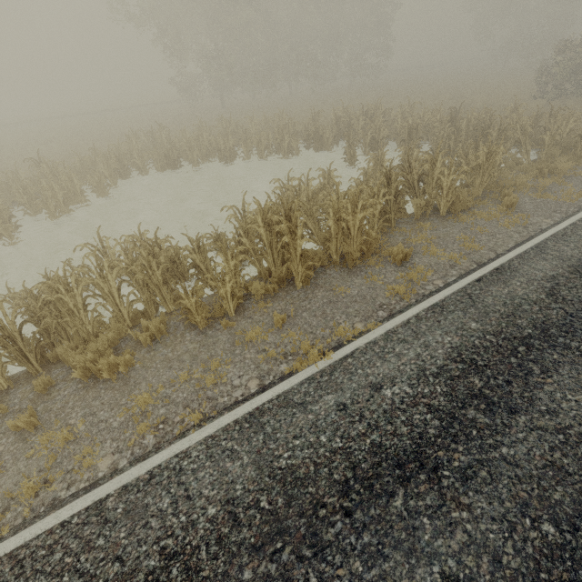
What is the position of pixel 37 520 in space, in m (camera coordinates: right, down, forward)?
(-3.14, 2.85, 3.61)

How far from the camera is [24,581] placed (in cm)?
313

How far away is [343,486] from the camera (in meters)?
3.52

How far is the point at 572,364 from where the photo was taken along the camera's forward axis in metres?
4.48

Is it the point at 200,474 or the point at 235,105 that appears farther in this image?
the point at 235,105

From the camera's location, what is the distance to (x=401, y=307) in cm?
609

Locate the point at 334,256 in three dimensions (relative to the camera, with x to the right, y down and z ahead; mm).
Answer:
(1117, -882, 7523)

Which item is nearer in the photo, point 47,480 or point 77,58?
point 47,480

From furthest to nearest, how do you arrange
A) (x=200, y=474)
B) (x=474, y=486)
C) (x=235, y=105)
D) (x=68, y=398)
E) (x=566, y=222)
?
(x=235, y=105)
(x=566, y=222)
(x=68, y=398)
(x=200, y=474)
(x=474, y=486)

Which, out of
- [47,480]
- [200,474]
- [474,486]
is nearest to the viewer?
[474,486]

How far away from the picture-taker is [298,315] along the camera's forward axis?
20.5ft

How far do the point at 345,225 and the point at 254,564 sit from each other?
5.88 metres

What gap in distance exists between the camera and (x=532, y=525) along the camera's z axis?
306cm

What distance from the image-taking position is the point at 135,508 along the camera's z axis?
3.57 meters

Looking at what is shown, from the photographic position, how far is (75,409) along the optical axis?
4926 mm

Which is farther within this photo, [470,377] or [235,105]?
[235,105]

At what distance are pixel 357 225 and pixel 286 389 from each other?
420 centimetres

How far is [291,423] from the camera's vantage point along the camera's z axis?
4.22 m
